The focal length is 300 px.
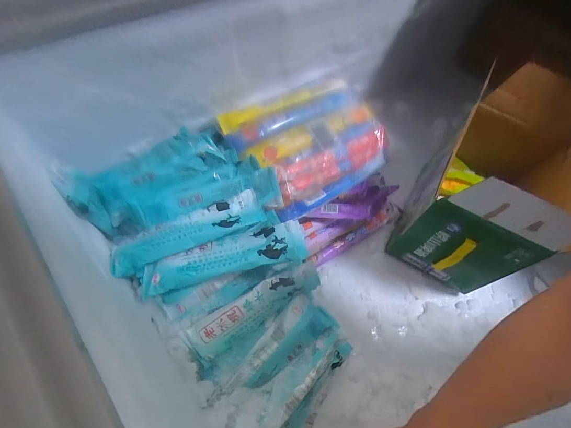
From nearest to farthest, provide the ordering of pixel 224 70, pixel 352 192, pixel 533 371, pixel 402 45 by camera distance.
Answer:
pixel 533 371
pixel 224 70
pixel 352 192
pixel 402 45

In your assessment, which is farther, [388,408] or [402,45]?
[402,45]

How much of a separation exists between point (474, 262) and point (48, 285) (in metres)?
0.584

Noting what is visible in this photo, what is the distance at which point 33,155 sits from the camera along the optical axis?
358 millimetres

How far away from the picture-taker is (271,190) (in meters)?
0.446

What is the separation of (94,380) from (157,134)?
0.385 meters

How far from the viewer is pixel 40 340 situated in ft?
0.535

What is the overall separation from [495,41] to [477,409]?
0.935 metres

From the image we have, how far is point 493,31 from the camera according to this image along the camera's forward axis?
2.617 feet

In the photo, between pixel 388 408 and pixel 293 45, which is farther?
pixel 293 45

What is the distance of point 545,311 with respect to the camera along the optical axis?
290 mm

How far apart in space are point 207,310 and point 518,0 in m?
1.032

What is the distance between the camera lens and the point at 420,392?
49.9 cm

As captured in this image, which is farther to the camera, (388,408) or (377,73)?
(377,73)

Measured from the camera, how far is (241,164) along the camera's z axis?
444 mm

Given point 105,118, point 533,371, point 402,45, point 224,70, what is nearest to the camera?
point 533,371

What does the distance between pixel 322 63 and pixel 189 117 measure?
316 mm

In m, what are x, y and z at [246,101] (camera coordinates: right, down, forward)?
(-0.072, -0.209, 0.560)

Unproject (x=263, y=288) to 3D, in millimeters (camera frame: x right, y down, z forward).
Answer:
(-29, 98, 394)

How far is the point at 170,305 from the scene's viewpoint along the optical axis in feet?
1.287

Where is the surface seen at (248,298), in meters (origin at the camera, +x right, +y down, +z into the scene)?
(-0.047, 0.109, 0.387)

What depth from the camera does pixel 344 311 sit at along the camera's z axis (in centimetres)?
56.1

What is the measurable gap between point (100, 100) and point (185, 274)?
254 millimetres
